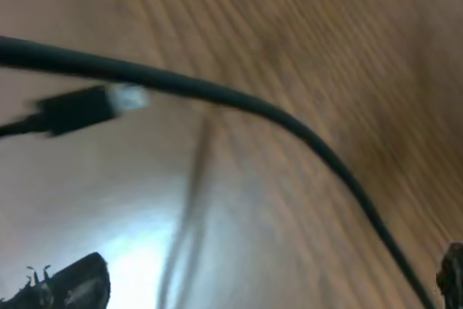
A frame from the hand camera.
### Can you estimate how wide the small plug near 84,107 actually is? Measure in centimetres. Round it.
Probably around 3 centimetres.

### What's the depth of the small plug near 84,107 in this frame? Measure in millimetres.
Looks like 242 millimetres.

